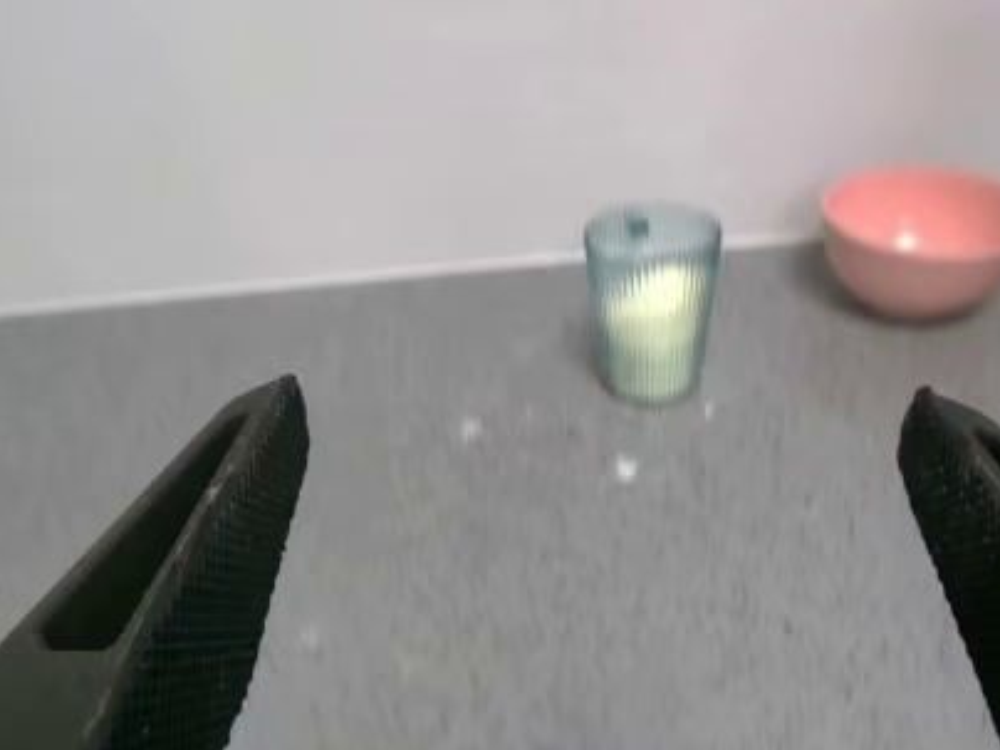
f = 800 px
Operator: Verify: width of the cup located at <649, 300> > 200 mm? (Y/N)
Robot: N.
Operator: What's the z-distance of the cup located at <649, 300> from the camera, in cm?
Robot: The camera is 48.3 cm from the cup located at <649, 300>.
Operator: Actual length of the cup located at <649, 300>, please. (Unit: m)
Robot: 0.129 m, roughly.
